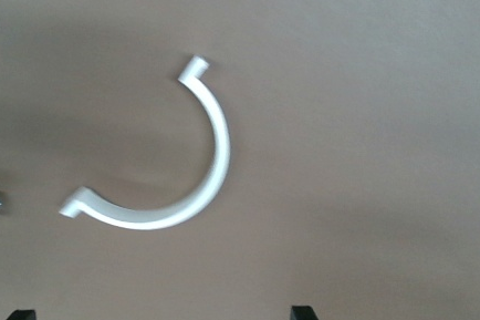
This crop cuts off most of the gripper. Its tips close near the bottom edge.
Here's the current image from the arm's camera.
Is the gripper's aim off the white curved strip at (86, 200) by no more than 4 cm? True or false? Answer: False
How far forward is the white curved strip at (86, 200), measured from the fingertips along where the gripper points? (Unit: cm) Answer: 24.5 cm
